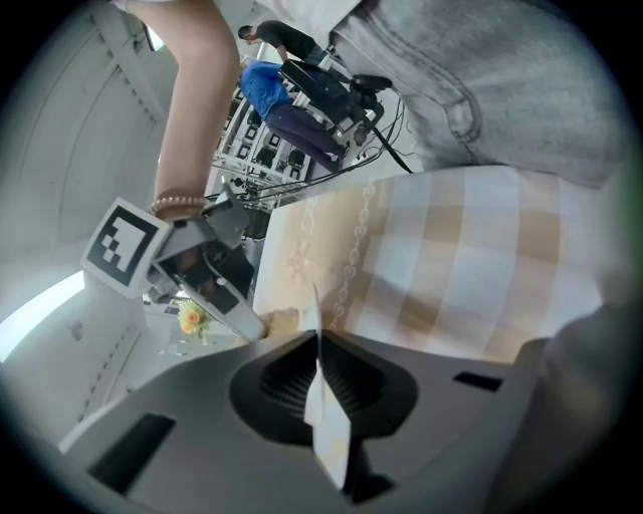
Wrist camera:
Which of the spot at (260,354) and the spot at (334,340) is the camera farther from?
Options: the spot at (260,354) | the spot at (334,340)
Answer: the spot at (334,340)
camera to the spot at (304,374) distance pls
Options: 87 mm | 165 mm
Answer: 87 mm
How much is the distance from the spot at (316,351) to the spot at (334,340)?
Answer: 18 mm
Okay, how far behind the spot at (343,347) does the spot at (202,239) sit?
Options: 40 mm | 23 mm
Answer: 23 mm
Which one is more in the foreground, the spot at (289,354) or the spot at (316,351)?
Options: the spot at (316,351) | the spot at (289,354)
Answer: the spot at (289,354)
